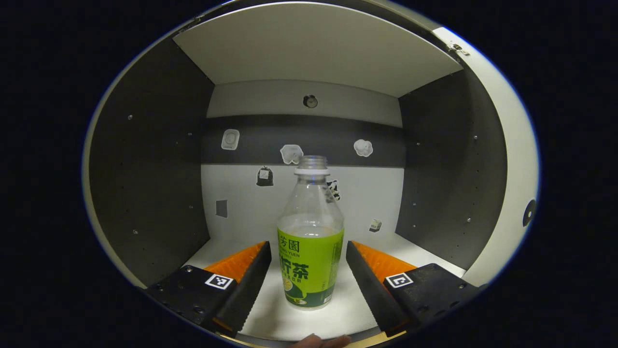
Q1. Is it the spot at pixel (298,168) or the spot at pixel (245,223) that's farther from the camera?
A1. The spot at pixel (245,223)

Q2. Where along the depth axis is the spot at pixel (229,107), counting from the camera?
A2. 27.3cm

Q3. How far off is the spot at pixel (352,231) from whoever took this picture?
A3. 33.3cm

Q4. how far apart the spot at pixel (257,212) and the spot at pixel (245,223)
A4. 4.1cm

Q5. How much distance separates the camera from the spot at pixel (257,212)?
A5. 29.6cm

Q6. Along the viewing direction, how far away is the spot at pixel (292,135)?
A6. 29.7cm

